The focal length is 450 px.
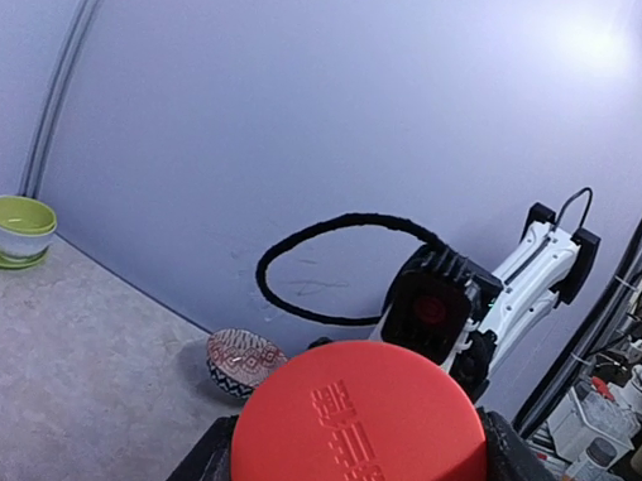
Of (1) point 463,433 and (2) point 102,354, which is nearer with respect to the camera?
(1) point 463,433

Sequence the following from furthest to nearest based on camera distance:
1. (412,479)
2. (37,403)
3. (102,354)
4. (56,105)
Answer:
(56,105) > (102,354) > (37,403) > (412,479)

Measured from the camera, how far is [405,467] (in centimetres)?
7.5

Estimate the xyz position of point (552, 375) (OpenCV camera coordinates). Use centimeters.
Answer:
(38.5, 23.3, 65.9)

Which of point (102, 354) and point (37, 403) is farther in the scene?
point (102, 354)

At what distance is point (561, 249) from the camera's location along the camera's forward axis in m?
0.414

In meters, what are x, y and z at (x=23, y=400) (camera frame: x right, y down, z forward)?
(-0.314, 0.171, 0.378)

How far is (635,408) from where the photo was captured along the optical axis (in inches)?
38.71

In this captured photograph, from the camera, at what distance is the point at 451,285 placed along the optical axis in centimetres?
18.6

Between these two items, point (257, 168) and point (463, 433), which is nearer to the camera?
point (463, 433)

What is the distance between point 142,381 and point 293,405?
491 millimetres

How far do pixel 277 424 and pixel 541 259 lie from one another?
404mm

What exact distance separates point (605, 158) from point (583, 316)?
25.8cm

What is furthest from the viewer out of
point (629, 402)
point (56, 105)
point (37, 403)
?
point (629, 402)

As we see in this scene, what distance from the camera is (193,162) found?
69.6 cm

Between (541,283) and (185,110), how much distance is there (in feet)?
1.890

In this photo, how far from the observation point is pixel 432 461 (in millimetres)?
75

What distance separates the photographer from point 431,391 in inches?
3.27

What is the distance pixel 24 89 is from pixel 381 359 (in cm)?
80.5

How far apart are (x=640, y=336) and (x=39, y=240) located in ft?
3.152

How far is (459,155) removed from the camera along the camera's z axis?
61.9 cm

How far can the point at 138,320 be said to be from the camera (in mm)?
607

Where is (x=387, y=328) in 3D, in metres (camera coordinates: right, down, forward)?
(0.031, 0.042, 0.209)
